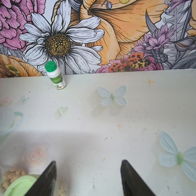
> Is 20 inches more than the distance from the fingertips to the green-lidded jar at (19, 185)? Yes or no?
yes
